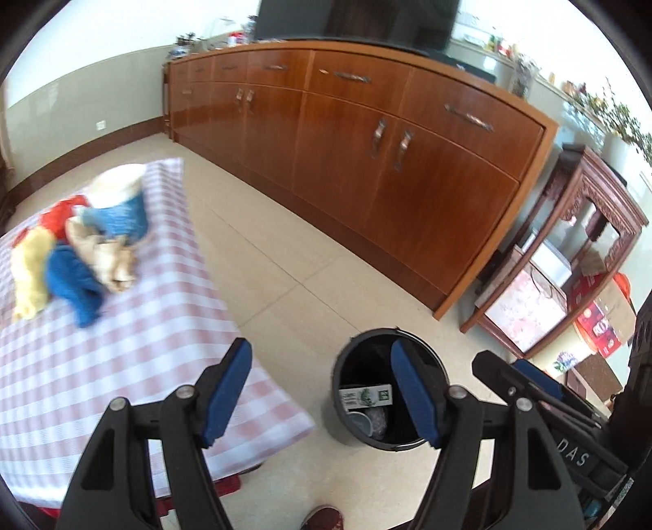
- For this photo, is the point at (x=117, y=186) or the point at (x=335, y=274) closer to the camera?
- the point at (x=117, y=186)
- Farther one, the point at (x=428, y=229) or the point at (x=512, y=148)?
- the point at (x=428, y=229)
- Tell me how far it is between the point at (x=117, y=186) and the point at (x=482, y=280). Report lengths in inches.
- approx. 50.6 inches
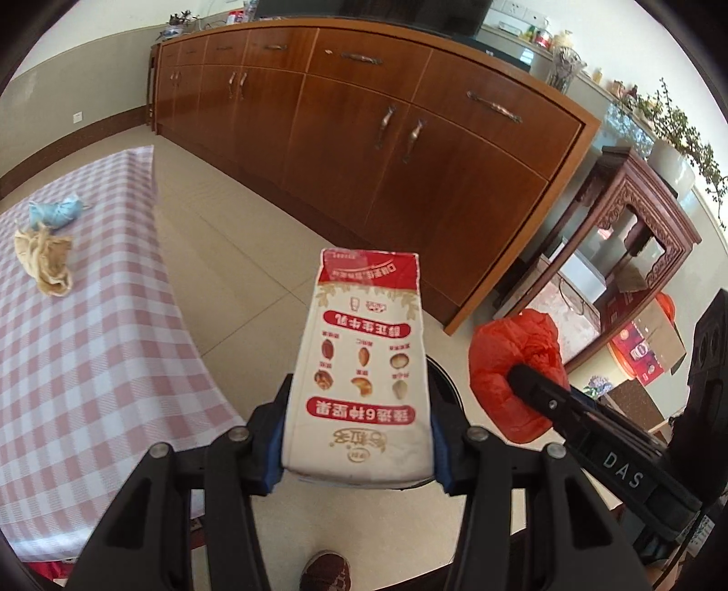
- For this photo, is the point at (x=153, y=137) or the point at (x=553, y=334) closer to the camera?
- the point at (x=553, y=334)
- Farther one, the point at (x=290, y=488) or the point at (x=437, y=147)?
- the point at (x=437, y=147)
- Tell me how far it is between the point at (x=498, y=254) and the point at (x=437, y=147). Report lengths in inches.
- approx. 12.2 inches
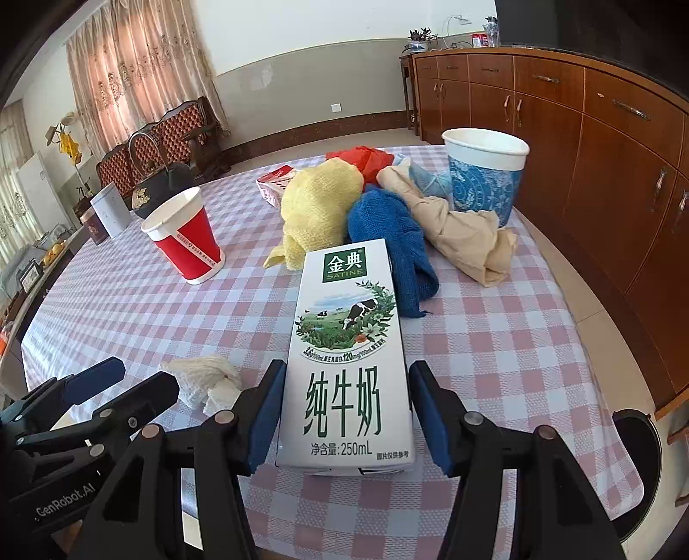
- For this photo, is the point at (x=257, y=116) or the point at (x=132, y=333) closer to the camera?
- the point at (x=132, y=333)
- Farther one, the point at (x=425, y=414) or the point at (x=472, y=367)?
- the point at (x=472, y=367)
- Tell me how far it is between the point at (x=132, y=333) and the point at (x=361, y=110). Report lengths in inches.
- approx. 103.6 inches
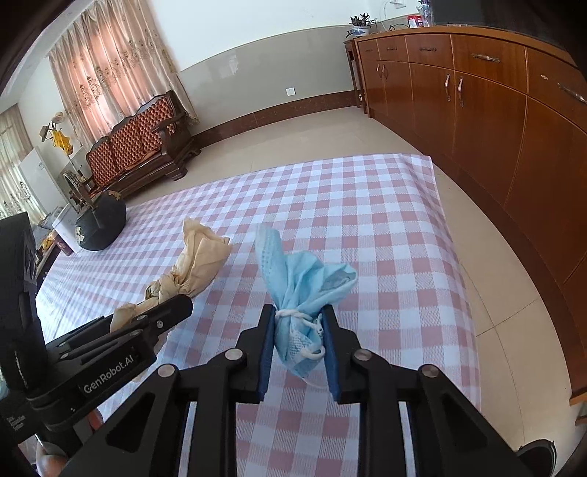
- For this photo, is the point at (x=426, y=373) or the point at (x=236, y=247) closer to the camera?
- the point at (x=426, y=373)
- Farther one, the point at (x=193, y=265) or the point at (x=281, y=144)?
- the point at (x=281, y=144)
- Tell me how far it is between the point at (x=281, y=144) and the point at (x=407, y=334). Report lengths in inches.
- approx. 69.2 inches
